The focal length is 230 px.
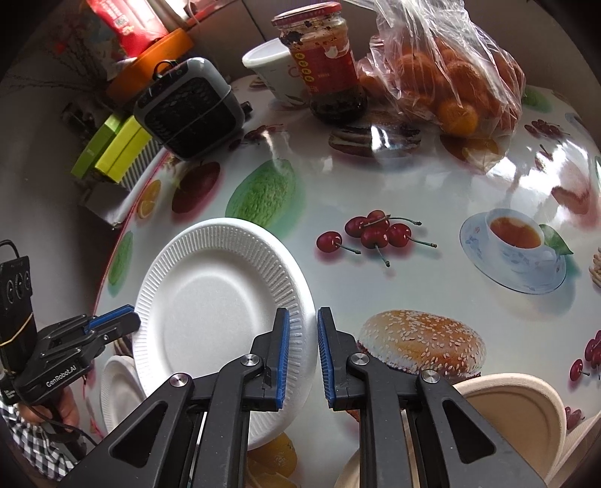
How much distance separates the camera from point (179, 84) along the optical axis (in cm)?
18.1

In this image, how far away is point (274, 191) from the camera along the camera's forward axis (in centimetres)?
21.3

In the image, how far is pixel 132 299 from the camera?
0.241 metres

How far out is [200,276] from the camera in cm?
17.0

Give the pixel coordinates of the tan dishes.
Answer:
(518, 413)

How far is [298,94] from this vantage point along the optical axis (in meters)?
0.240

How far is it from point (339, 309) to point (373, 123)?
7.53 inches

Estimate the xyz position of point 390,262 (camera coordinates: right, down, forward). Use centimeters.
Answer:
(6.2, 0.5, 15.1)

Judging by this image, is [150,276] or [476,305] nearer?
[476,305]

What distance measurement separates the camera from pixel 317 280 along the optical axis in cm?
16.5

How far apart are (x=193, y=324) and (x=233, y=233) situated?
0.253 feet

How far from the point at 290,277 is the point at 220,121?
237 millimetres

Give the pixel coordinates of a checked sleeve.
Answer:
(26,442)

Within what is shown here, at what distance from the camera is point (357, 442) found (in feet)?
0.364

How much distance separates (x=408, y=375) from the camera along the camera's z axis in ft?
0.234

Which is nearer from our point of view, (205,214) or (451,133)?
(451,133)

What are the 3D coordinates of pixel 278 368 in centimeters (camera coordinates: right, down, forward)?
(-0.8, 4.0, 7.5)

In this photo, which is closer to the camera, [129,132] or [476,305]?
[476,305]

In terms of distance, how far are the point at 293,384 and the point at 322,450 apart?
0.212 feet
